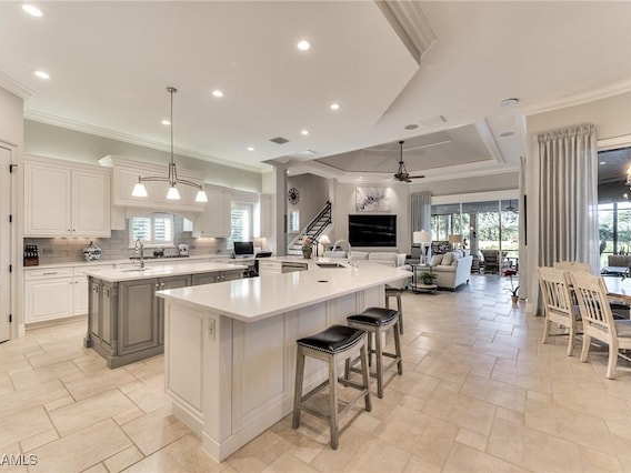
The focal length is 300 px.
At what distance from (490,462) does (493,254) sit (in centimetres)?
1005

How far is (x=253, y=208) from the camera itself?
7.75m

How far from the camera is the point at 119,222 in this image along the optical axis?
5.15 meters

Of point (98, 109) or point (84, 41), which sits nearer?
point (84, 41)

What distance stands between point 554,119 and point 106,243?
7.64m

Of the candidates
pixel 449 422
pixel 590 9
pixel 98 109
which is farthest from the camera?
pixel 98 109

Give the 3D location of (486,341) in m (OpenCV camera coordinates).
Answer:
(2.13, 1.31, 3.74)

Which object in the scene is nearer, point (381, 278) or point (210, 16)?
point (210, 16)

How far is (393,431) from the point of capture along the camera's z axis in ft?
6.63

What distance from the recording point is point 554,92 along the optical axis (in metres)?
4.22

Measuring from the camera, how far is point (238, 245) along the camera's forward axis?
7051 millimetres

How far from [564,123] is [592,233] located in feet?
5.55

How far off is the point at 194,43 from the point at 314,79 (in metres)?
1.24

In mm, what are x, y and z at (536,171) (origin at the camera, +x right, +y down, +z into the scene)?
(3507, -1034, 4753)

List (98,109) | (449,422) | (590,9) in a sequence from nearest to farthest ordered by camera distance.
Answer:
(449,422)
(590,9)
(98,109)

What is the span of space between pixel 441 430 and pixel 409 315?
308 centimetres

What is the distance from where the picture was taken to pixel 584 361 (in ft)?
10.2

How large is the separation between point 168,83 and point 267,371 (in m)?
3.32

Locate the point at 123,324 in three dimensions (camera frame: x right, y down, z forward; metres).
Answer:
(-1.97, 0.91, 3.07)

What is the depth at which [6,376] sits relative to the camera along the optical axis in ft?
9.16

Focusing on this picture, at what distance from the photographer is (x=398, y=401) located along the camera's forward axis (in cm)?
239

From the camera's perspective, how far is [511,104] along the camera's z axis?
4.55 meters

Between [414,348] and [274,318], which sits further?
[414,348]
